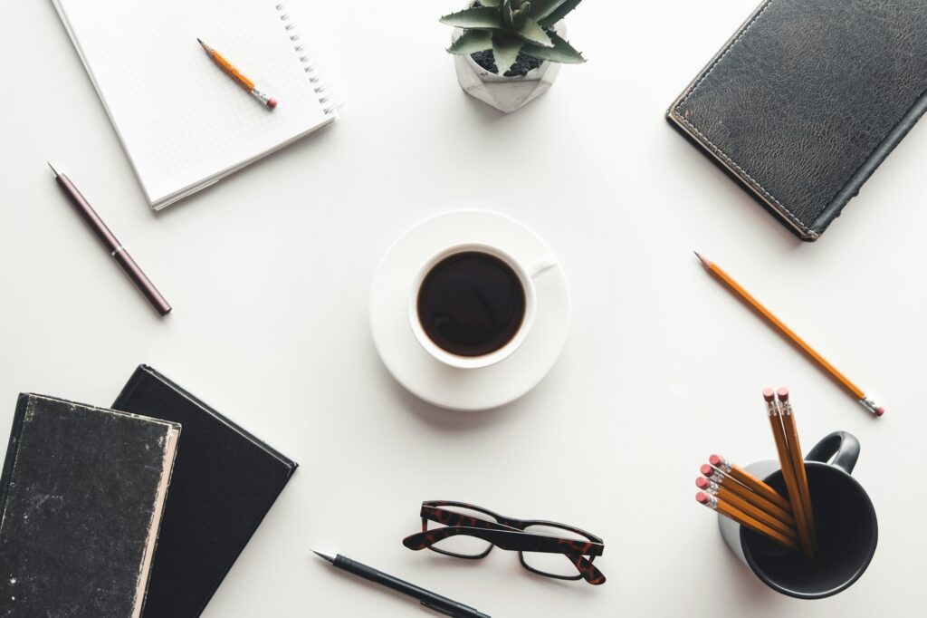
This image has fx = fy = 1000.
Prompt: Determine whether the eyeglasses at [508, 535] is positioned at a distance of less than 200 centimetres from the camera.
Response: yes

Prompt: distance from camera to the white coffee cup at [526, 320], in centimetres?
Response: 70.1 centimetres

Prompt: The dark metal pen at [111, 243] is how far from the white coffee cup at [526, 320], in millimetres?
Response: 322 millimetres

